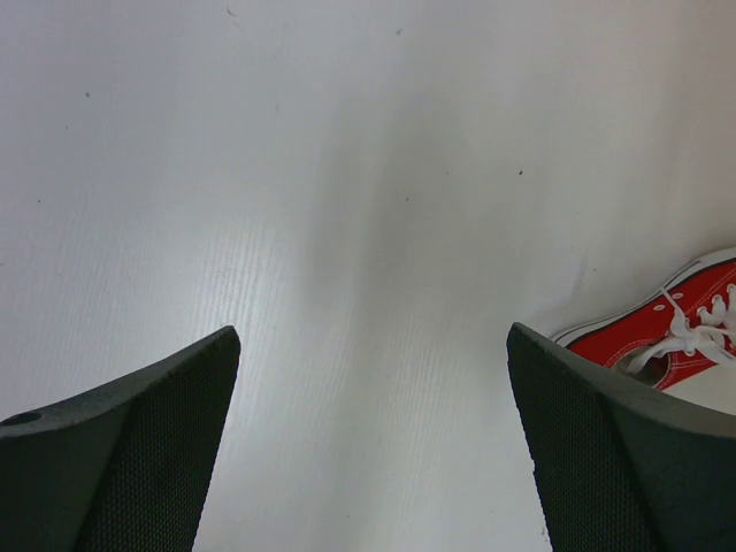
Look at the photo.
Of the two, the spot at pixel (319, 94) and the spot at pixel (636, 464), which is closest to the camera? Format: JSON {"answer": "spot at pixel (636, 464)"}
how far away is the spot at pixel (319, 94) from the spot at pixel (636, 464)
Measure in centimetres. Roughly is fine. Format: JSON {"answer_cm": 34}
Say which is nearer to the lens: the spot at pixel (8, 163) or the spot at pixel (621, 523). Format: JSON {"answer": "spot at pixel (621, 523)"}
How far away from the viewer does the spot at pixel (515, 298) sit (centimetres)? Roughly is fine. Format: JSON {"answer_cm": 39}
